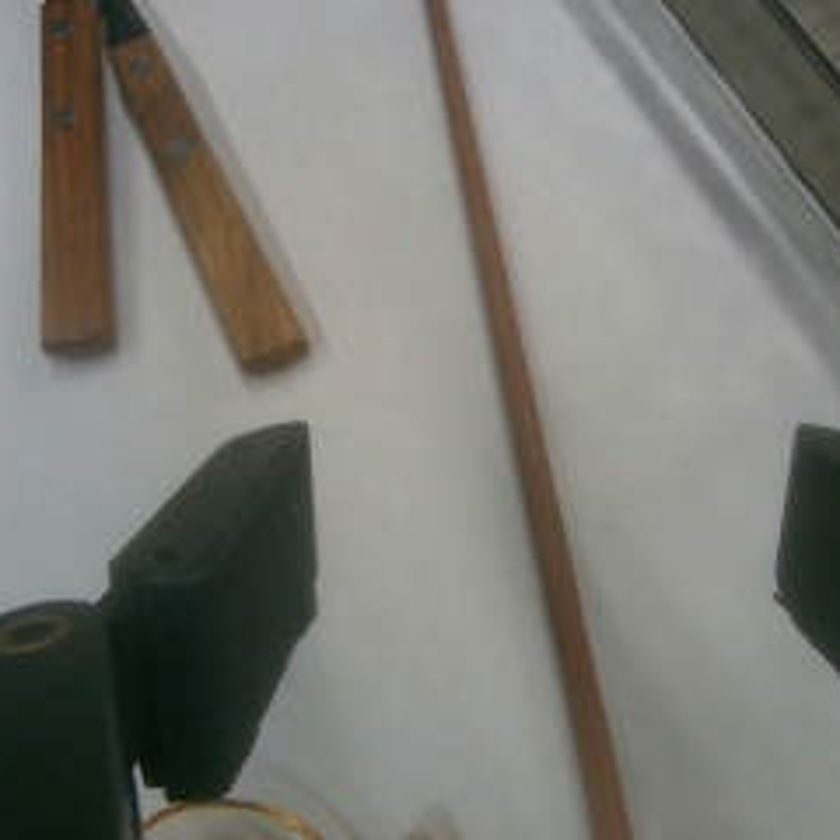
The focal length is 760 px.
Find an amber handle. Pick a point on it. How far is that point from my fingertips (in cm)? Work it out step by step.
Where the fingertips would meet: at (538, 464), depth: about 11.2 cm
Amber handle: at (260, 323), depth: about 17.4 cm
Ahead = object depth - fingertip depth = 17.4 - 11.2 = 6.2 cm
Right of the fingertips: about -5.9 cm
Down from the fingertips: about -2.9 cm
Total distance = sqrt(ahead^2 + right^2 + down^2) = sqrt(6.2^2 + (-5.9)^2 + (-2.9)^2) = 9.0 cm
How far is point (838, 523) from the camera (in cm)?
8.6
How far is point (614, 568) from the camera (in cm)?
16.7
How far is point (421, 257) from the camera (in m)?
0.190
